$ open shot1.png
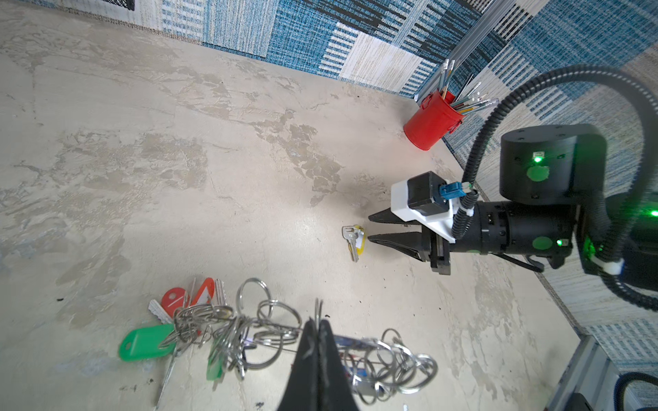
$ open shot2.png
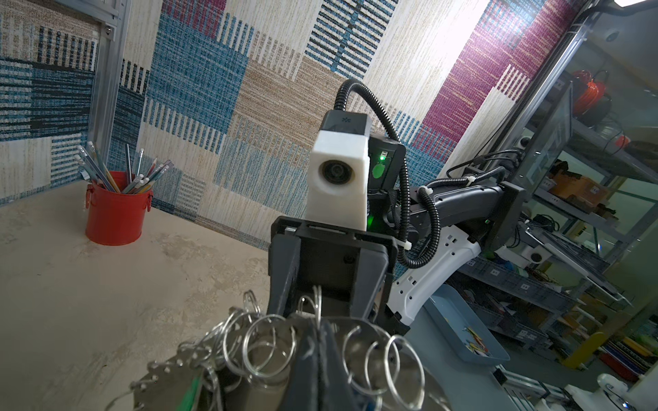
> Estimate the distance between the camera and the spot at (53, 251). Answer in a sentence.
Relative to the camera, the spot at (53, 251) sits at a depth of 40.8 cm.
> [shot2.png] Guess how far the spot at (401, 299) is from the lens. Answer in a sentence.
The spot at (401, 299) sits 43.2 cm from the camera.
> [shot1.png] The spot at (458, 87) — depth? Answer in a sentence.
The depth of the spot at (458, 87) is 73.0 cm.
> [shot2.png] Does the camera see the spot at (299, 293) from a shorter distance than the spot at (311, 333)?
No.
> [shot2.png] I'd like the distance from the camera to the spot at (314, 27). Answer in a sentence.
Looking through the camera, the spot at (314, 27) is about 55.4 cm away.
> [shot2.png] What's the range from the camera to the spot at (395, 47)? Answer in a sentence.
The z-distance from the camera to the spot at (395, 47) is 57.5 cm.
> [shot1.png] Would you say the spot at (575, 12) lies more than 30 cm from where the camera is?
Yes.
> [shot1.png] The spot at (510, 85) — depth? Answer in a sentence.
Relative to the camera, the spot at (510, 85) sits at a depth of 61.9 cm.
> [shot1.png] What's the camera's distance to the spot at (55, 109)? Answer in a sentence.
In camera coordinates, the spot at (55, 109) has a depth of 26.1 cm.
